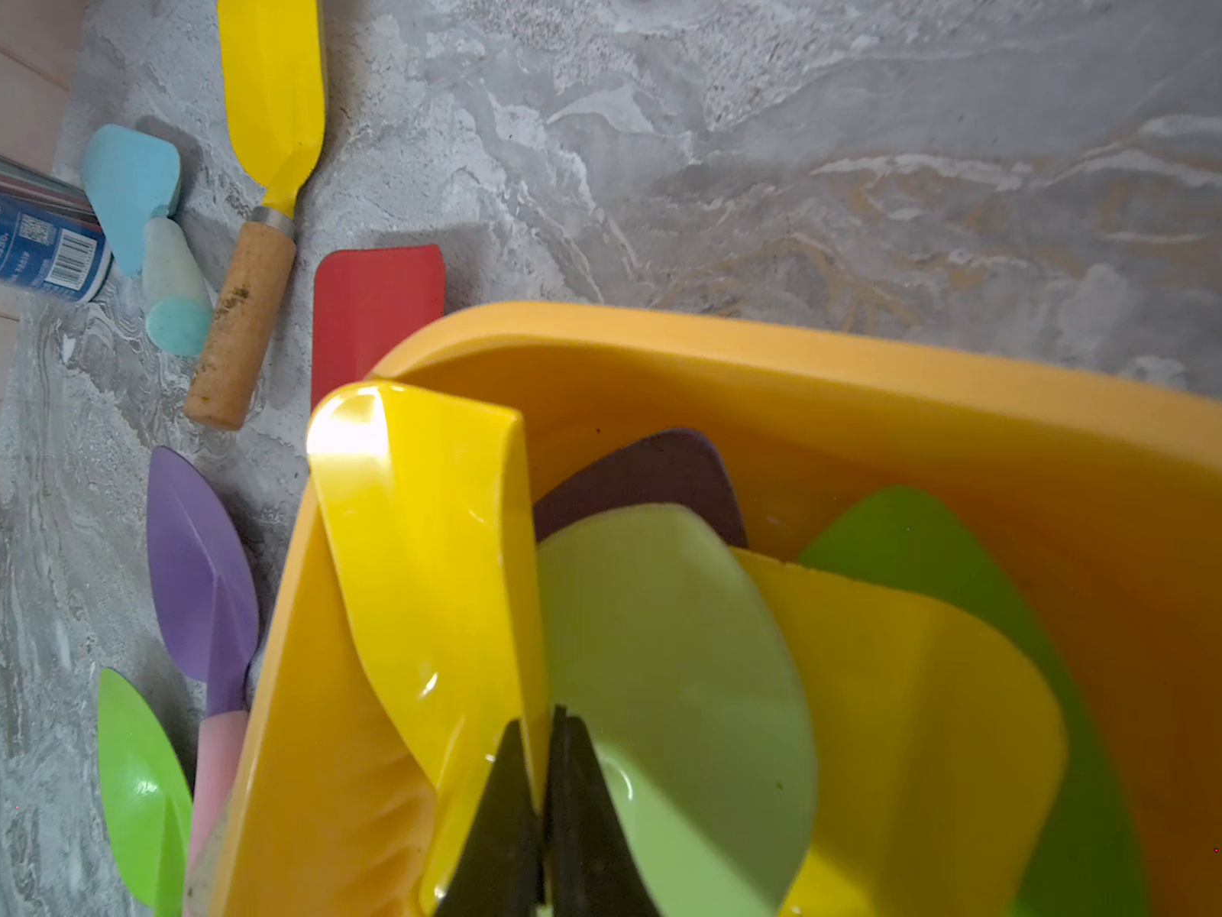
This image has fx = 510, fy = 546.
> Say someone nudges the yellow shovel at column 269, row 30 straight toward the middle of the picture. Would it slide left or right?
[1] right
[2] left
1
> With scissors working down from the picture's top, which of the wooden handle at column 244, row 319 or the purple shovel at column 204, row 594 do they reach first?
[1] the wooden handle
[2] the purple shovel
1
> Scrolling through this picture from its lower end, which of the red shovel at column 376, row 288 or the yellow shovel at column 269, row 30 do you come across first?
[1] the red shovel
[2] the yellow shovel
1
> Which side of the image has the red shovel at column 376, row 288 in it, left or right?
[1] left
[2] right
1
